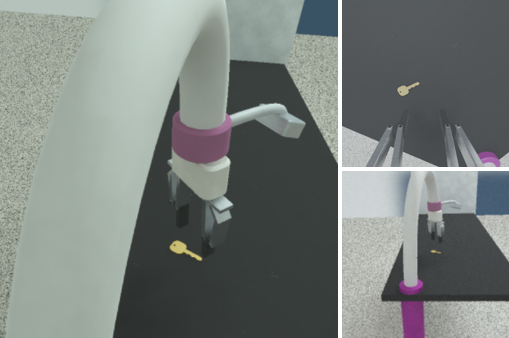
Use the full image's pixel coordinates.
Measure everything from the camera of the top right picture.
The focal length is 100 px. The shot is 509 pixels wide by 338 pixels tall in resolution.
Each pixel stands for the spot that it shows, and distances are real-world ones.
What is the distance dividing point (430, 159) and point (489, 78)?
31.5 cm

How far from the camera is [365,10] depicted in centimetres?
18.1

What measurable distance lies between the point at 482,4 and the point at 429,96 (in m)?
0.224

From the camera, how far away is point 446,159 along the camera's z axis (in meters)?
0.347

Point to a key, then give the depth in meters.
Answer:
[405,89], 0.242 meters

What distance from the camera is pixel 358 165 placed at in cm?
162.3

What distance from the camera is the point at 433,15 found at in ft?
0.622

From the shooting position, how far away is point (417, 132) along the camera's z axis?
29.8 cm

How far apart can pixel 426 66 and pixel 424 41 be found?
2.18 inches

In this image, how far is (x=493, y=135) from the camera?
0.317 meters

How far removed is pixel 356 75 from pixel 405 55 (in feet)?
0.411

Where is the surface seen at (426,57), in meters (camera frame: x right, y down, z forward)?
(0.002, -0.059, 0.219)

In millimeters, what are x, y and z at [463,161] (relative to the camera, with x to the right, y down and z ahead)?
(130, 268, 355)

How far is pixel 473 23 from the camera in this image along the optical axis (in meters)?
0.199

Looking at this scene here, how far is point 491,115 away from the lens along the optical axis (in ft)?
0.944
